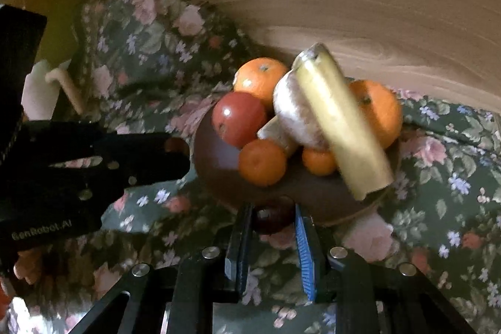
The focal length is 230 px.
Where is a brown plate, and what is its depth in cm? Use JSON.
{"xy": [326, 196], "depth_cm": 17.3}
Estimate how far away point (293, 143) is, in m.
0.181
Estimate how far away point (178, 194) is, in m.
0.192
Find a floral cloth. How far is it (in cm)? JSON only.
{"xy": [453, 236], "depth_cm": 13.8}
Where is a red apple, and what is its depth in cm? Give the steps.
Location: (239, 115)
Edge pixels: (224, 141), (252, 95)
Span in the image = sqrt((252 - 224)**2 + (141 - 95)**2) = 54 px
Actual span ~ 4.7 cm
Depth = focal length * actual span / span in the image = 230 * 4.7 / 54 = 20.0 cm
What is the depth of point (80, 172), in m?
0.080
